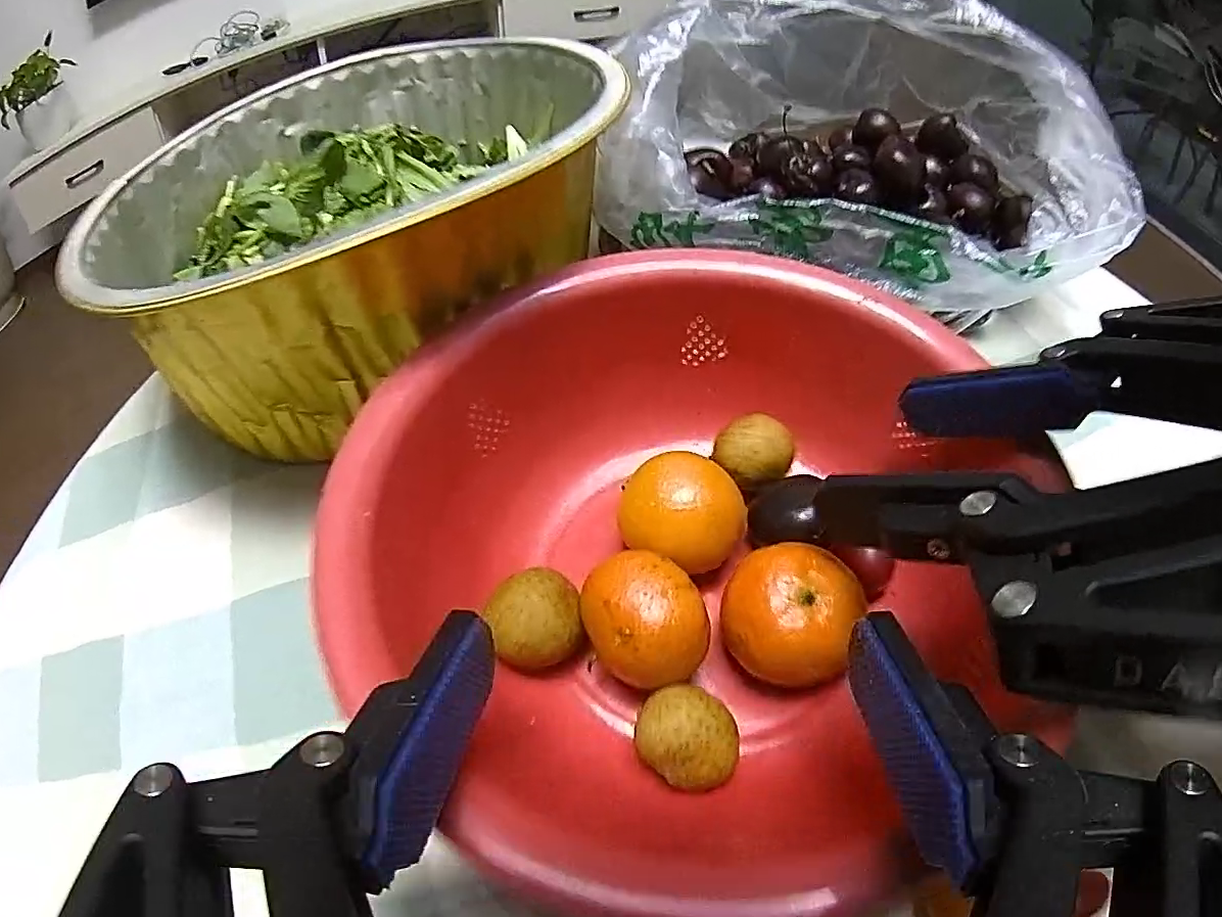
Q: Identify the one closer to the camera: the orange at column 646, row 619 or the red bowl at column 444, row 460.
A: the orange
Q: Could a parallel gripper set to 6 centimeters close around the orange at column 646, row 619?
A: yes
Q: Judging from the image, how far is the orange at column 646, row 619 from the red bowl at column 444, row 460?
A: about 7.3 centimeters
